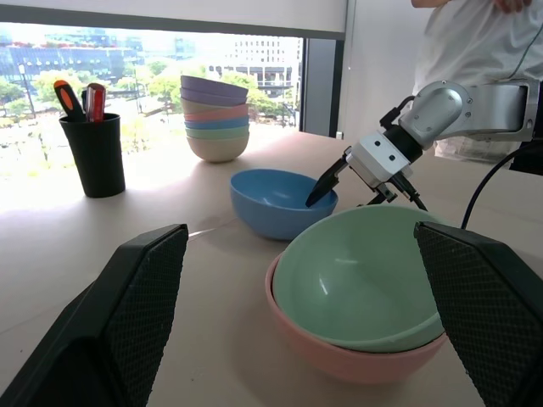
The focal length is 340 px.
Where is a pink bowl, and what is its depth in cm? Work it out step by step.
Pixel: (240, 110)
Opposite edges: (185, 120), (248, 109)
Size in the image = sqrt((248 - 185)^2 + (120 - 109)^2) = 64 px
Actual size ≈ 11.8 cm
Depth = focal length * actual size / size in the image = 340 * 11.8 / 64 = 62.7 cm
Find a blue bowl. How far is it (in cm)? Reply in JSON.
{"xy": [277, 199], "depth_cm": 45.7}
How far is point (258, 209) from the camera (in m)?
0.37
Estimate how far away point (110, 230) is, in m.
0.42
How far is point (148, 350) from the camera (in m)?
0.07
